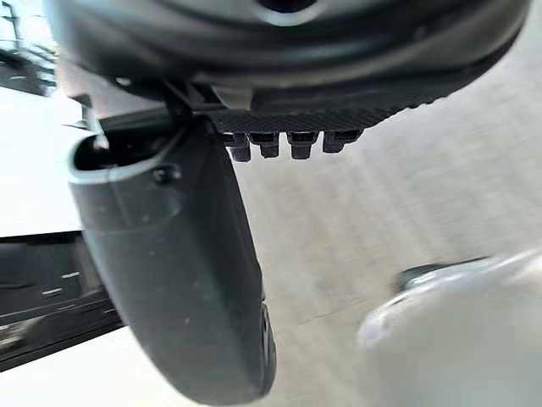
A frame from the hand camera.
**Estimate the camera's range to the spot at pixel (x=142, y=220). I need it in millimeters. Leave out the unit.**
50

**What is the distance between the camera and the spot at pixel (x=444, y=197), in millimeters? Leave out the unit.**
576

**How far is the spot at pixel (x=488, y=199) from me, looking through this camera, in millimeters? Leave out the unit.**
540

